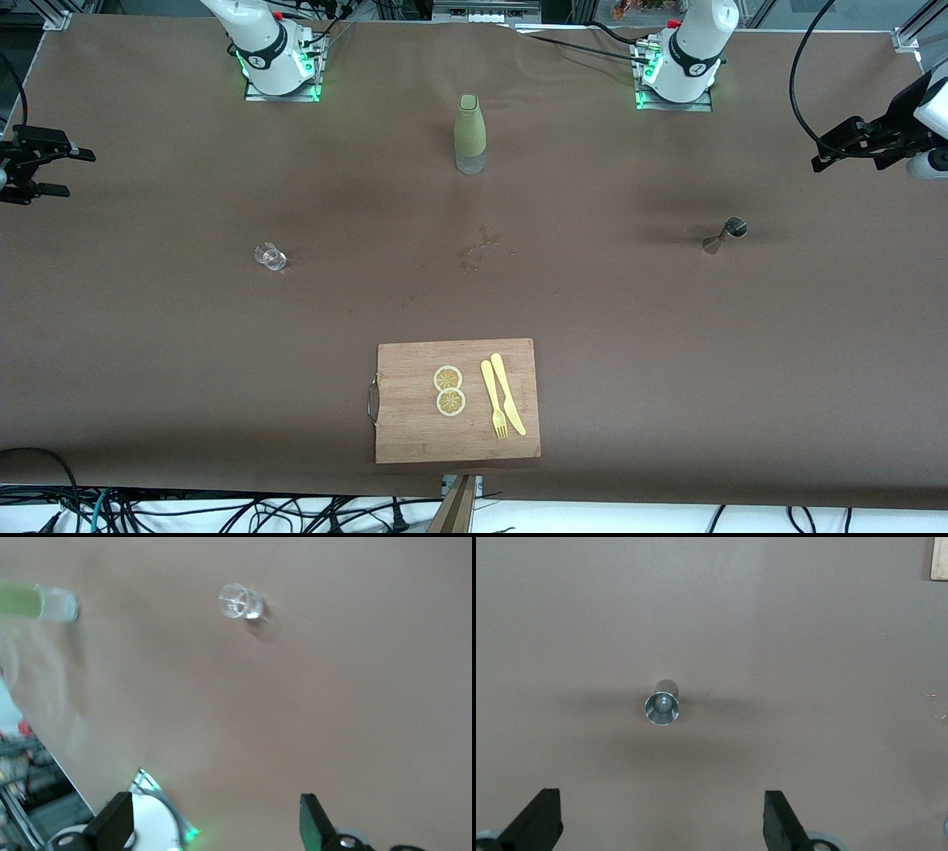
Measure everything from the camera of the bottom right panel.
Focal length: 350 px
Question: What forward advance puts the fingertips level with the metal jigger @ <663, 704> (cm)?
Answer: 32.9

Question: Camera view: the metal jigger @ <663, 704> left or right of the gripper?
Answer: left

